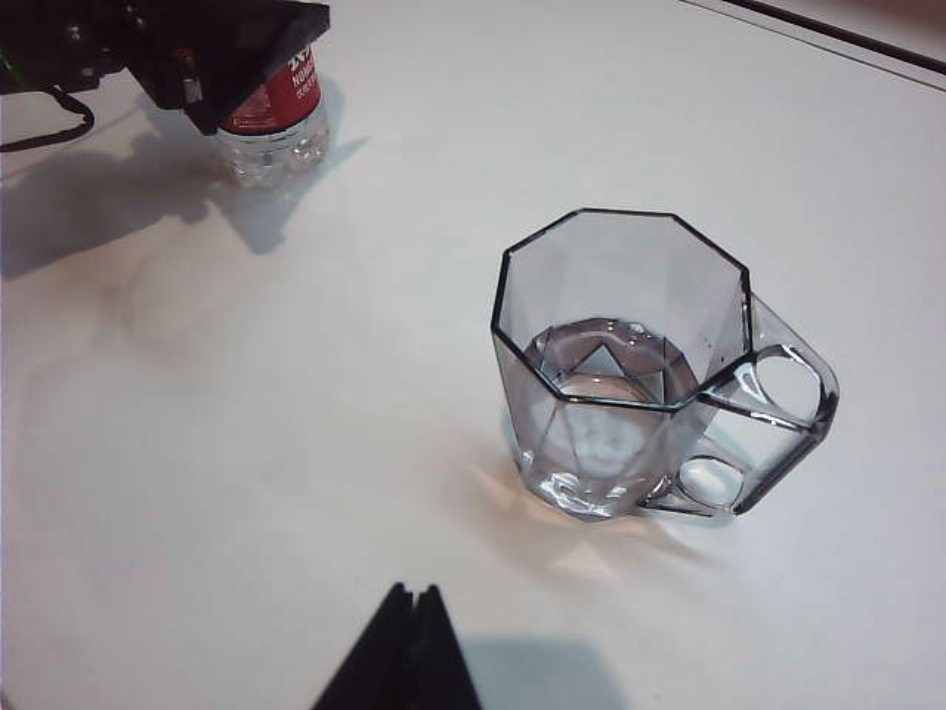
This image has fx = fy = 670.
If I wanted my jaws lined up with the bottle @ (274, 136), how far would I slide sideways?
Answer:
Best guess: 11 centimeters to the left.
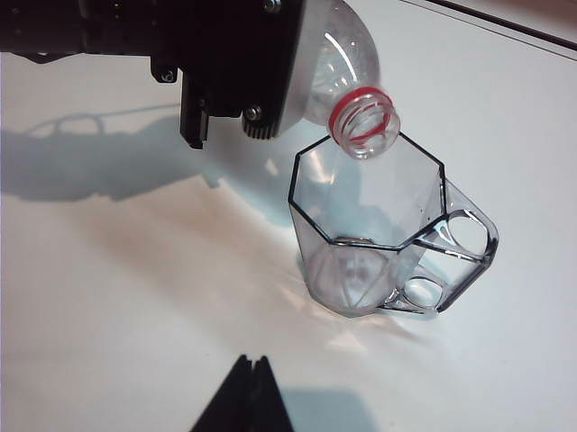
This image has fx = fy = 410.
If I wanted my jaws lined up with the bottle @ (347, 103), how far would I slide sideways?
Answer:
Best guess: 3 centimeters to the right.
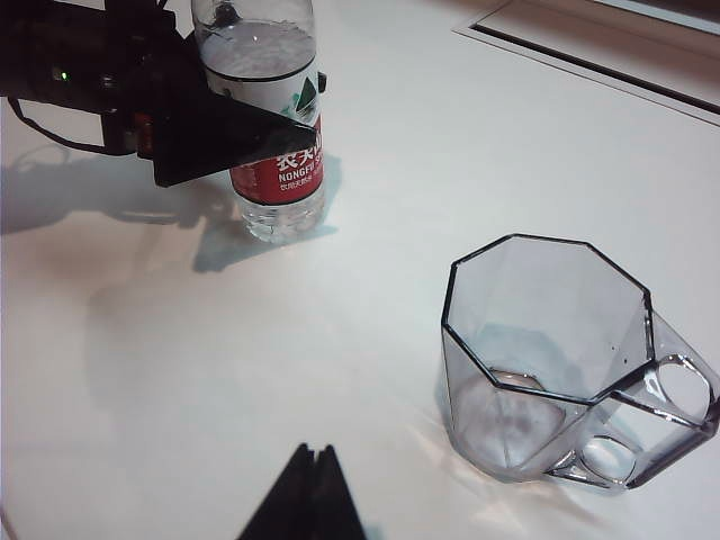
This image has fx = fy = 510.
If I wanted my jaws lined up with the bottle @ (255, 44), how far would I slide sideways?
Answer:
Best guess: 5 centimeters to the left.
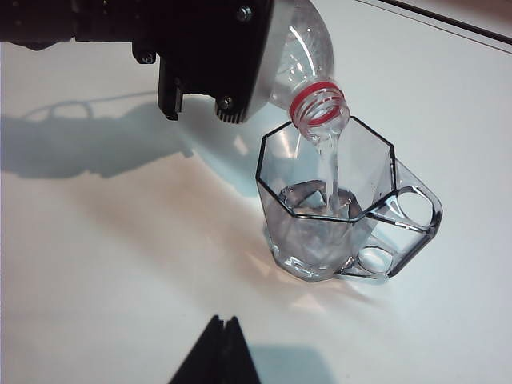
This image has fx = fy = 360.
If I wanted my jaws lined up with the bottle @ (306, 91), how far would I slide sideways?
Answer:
Best guess: 3 centimeters to the right.
